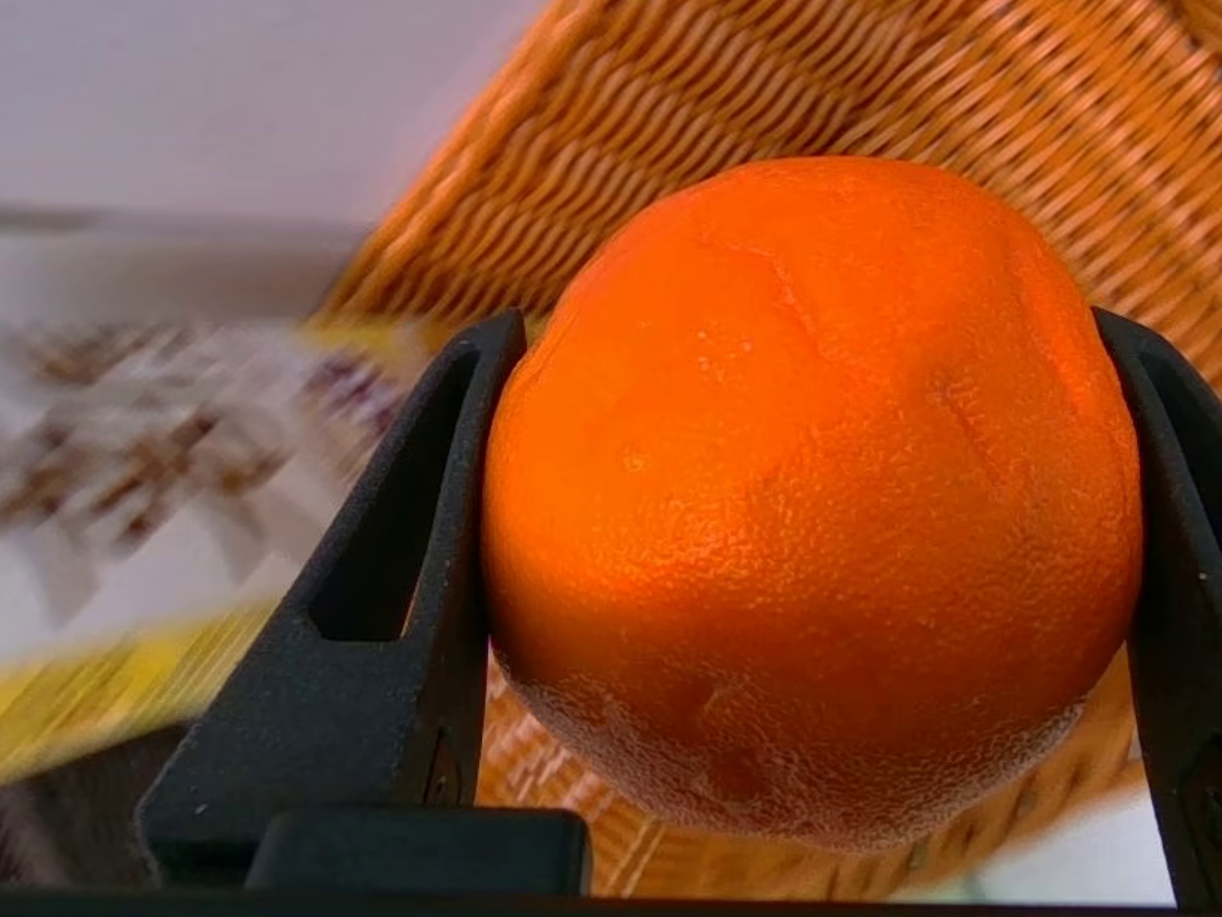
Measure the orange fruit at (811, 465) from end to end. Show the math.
True span ≈ 6.6 cm
Endpoints: (811, 160), (811, 843)
Apparent span = 843 − 160 = 683 px
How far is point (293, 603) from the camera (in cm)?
8.3
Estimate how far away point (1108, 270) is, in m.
0.230
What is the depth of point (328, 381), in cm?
20.6
